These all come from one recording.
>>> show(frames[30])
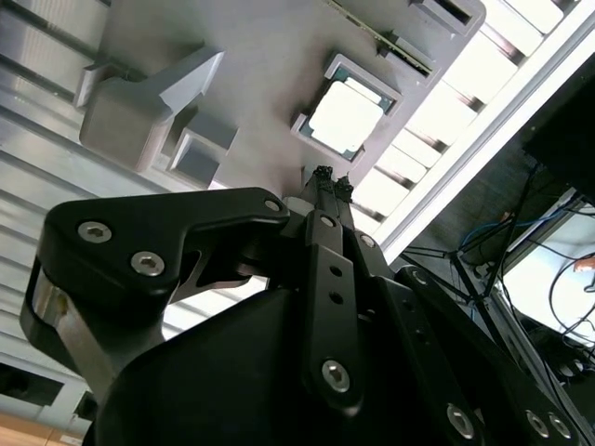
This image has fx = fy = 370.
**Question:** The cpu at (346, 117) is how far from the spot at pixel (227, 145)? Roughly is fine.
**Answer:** Roughly 87 millimetres.

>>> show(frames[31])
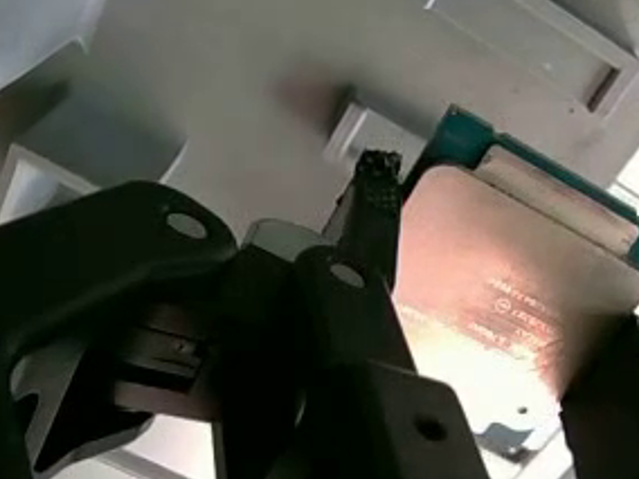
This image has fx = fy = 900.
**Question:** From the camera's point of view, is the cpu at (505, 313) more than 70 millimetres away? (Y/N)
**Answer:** Y

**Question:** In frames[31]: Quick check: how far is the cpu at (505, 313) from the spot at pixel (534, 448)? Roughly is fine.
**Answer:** Roughly 172 millimetres in a straight line.

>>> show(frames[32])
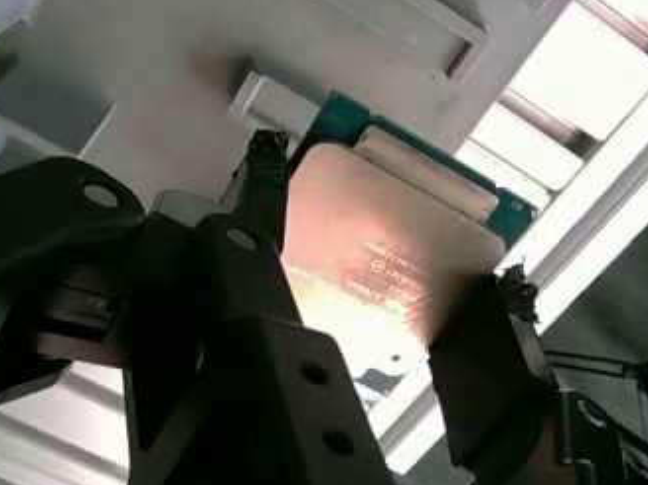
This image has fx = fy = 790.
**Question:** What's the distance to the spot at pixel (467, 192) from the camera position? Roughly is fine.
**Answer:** Estimated at 142 millimetres.

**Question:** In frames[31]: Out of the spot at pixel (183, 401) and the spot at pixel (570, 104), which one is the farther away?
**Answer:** My answer is the spot at pixel (570, 104).

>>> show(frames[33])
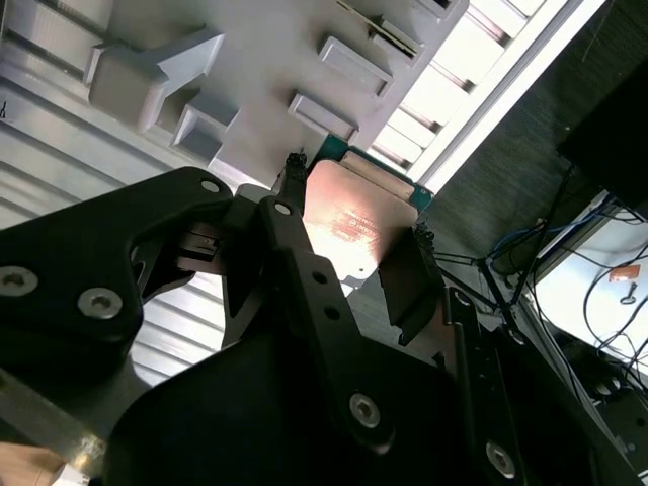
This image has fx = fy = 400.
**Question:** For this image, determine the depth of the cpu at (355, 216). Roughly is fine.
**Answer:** Looks like 146 millimetres.

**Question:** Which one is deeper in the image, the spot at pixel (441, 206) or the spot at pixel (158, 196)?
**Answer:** That would be the spot at pixel (441, 206).

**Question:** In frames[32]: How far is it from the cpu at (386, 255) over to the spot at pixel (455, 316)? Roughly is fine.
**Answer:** roughly 20 millimetres

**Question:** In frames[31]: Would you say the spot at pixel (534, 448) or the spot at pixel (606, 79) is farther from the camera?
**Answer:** The spot at pixel (534, 448), I'd say.

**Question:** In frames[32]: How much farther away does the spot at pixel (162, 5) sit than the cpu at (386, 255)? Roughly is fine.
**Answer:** Around 105 millimetres, I think.

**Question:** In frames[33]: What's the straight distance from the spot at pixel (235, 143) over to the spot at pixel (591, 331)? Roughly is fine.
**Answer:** Estimated: 1559 millimetres.

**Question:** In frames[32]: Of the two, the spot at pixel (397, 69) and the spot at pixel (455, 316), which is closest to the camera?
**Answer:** the spot at pixel (455, 316)

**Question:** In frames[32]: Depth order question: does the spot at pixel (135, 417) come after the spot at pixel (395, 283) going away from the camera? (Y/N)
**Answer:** N

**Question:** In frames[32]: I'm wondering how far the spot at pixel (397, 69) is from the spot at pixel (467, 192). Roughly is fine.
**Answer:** Around 126 millimetres.

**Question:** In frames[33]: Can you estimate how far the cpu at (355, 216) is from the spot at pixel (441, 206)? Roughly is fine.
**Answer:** Roughly 1266 millimetres in a straight line.

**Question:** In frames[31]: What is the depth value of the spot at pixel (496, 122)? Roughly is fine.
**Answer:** That's 245 millimetres.

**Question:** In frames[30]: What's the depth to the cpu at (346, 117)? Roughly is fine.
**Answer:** Looks like 263 millimetres.

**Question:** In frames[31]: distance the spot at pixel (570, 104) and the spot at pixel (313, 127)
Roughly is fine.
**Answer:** It's about 70 millimetres.

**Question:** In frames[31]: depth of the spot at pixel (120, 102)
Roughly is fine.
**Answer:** 260 millimetres, roughly.

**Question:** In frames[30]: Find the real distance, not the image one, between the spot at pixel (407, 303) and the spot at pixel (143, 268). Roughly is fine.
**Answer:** Estimated: 63 millimetres.

